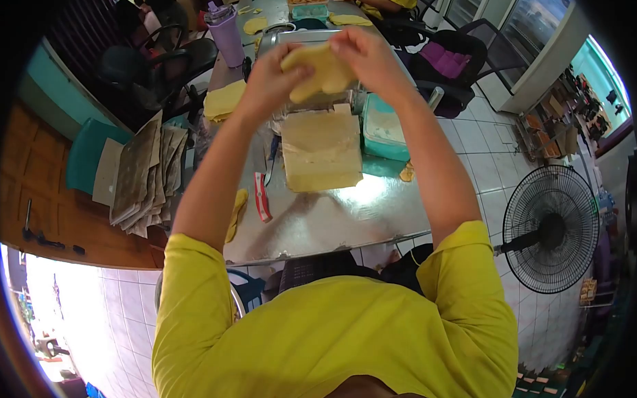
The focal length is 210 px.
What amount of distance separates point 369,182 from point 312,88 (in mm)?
1487

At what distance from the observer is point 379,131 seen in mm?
518

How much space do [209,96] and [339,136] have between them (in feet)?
1.346

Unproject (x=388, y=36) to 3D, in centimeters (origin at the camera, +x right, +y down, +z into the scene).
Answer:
(44.8, -105.7, 101.5)

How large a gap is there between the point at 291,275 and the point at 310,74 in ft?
1.482

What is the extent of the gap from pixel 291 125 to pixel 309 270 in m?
0.351

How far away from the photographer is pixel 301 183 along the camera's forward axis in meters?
0.470

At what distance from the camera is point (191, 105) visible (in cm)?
129.9

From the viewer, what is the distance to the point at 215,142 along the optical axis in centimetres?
23.4

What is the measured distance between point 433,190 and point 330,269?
364 millimetres

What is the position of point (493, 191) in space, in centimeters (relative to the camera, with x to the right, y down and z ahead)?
(129.0, -5.9, 115.3)

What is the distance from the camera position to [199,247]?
24.3cm

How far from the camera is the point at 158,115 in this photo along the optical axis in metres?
0.656

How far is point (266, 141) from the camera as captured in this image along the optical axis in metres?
0.510

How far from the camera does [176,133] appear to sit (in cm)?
73.2

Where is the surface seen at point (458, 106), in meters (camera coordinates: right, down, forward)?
(0.672, -0.448, 0.777)

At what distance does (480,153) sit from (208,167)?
1.699 m

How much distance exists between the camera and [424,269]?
0.279 meters
